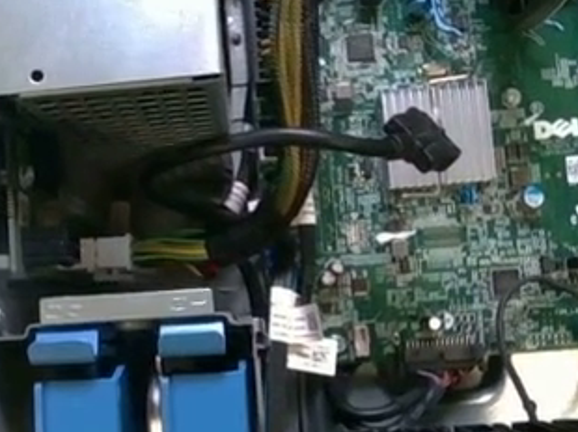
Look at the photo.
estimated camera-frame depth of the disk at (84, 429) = 7.0 inches
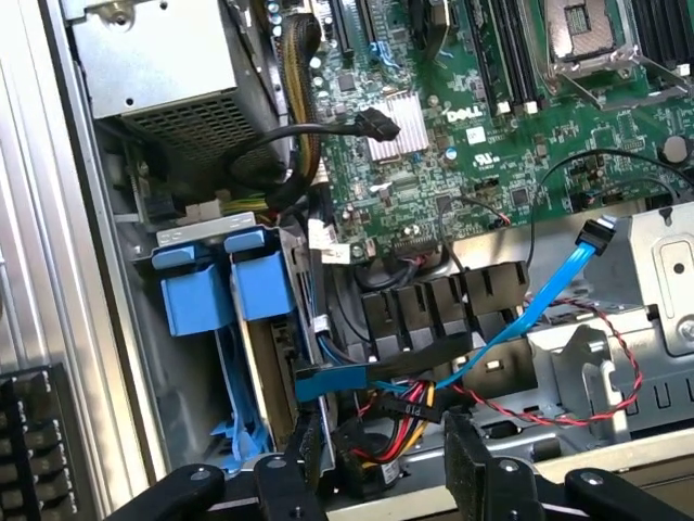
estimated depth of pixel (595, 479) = 3.9 inches
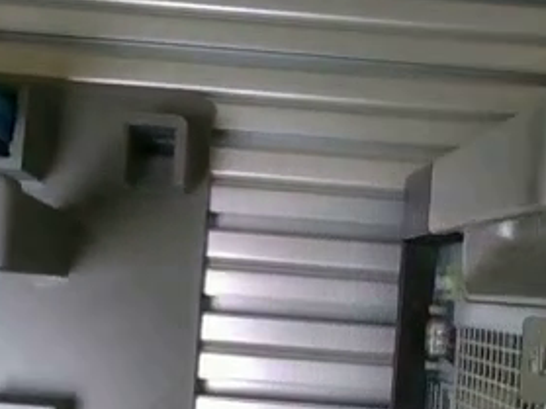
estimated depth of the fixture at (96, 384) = 13.9 inches
